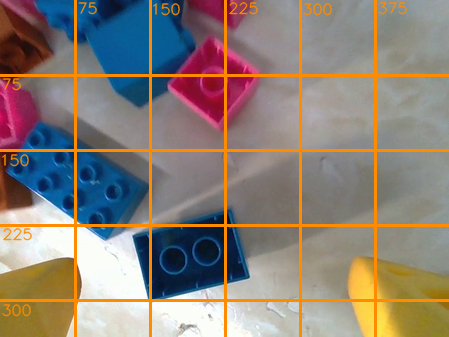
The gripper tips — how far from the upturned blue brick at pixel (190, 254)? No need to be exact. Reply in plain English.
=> Something like 2 inches.
